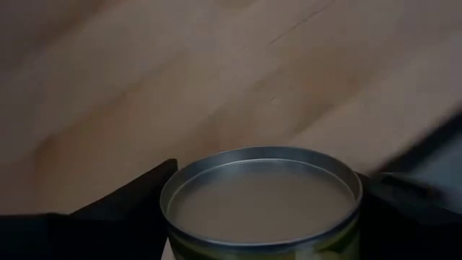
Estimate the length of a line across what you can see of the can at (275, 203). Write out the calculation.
Physical size: about 6.8 cm
Edge pixels: (160, 203), (359, 203)
Apparent size = 359 - 160 = 199 px
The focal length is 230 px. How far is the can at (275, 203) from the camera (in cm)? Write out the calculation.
Distance = focal length * physical size / apparent size = 230 * 6.8 / 199 = 7.9 cm
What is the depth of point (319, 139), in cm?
17.8
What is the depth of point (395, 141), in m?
0.186
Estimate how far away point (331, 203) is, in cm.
7.9
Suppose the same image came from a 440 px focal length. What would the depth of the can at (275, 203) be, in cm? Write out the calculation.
Distance = focal length * physical size / apparent size = 440 * 6.8 / 199 = 15.0 cm
